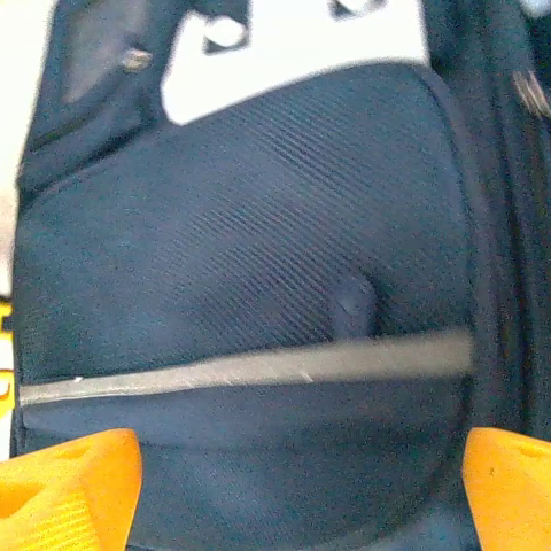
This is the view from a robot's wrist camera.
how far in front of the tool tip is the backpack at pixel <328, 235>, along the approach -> around 74 millimeters
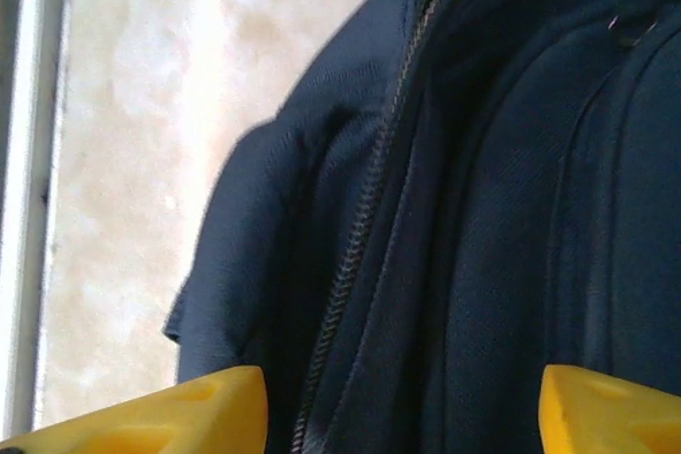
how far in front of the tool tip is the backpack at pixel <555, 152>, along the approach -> around 47 millimeters
